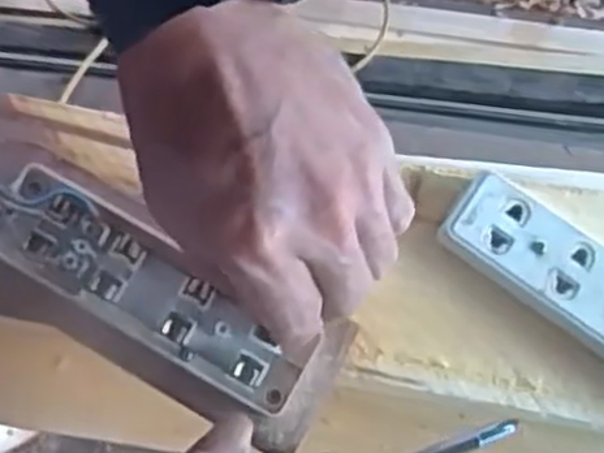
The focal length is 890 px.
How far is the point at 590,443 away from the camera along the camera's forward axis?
435mm

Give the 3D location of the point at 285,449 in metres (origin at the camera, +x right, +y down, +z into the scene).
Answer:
(-0.007, 0.090, 0.365)

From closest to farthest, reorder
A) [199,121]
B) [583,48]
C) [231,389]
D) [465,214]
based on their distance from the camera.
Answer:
[199,121] → [231,389] → [465,214] → [583,48]

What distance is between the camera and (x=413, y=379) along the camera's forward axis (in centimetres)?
39.1

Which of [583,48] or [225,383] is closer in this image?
[225,383]

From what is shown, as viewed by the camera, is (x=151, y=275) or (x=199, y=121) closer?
(x=199, y=121)

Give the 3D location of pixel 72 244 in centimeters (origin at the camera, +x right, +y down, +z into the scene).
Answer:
(-9.6, 0.7, 36.4)

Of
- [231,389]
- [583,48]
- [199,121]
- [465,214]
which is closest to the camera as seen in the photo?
[199,121]

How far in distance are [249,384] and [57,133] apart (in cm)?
14.4

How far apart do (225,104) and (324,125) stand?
0.035 meters

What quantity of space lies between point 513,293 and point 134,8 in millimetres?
211

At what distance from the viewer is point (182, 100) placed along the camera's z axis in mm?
283

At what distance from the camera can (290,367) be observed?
1.205ft

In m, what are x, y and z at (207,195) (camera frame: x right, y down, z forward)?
(-0.030, -0.010, 0.284)

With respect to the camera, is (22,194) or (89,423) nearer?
(22,194)

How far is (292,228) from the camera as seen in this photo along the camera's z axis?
11.26 inches

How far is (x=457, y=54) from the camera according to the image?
1461 millimetres

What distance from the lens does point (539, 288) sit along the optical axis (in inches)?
15.57

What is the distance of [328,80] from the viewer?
0.989ft

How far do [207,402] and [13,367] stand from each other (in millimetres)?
107

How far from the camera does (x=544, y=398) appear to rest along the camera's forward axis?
395 mm

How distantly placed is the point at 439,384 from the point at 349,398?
0.055 metres

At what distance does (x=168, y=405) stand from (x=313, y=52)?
0.633 ft
